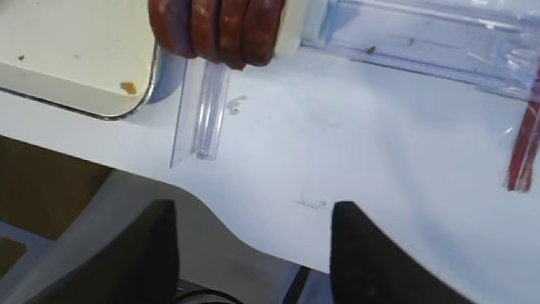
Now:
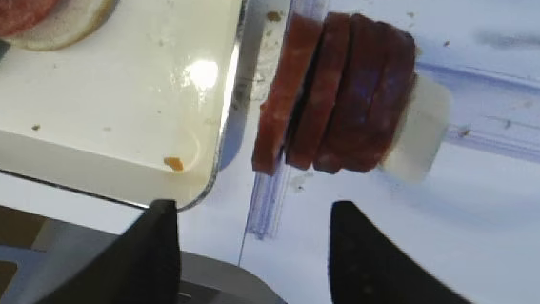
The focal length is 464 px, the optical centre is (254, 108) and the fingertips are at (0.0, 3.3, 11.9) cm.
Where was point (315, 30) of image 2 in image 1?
out of view
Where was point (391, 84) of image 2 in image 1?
out of view
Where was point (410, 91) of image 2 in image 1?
out of view
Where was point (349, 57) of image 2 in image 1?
out of view
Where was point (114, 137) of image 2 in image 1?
[82, 65]
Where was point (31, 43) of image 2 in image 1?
out of view
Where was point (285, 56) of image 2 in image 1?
out of view
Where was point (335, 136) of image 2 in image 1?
[225, 15]
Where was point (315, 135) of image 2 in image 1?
[205, 12]
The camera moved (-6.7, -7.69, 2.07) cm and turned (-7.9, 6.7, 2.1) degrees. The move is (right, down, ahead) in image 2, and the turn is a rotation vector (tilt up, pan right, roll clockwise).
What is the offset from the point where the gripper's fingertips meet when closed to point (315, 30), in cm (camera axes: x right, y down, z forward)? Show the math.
Match in image 1: out of view, so can't triangulate
Estimated depth ≈ 16.3 cm
Right of the camera = (x − centre x) × depth ÷ focal length = (315 − 254) × 16.3 ÷ 464 = 2.1 cm
Down from the camera = (y − centre y) × depth ÷ focal length = (30 − 108) × 16.3 ÷ 464 = -2.7 cm
From the fingertips = (right, down, depth) − fingertips = (2.1, -2.7, 16.3) − (0.0, 3.3, 11.9) = (2.1, -6.0, 4.4) cm
Between the fingers? no
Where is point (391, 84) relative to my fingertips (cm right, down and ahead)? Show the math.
Match in image 1: out of view, so can't triangulate
Estimated depth ≈ 16.6 cm
Right of the camera = (x − centre x) × depth ÷ focal length = (391 − 254) × 16.6 ÷ 464 = 4.9 cm
Down from the camera = (y − centre y) × depth ÷ focal length = (84 − 108) × 16.6 ÷ 464 = -0.9 cm
From the fingertips = (right, down, depth) − fingertips = (4.9, -0.9, 16.6) − (0.0, 3.3, 11.9) = (4.9, -4.2, 4.7) cm
Between the fingers? no
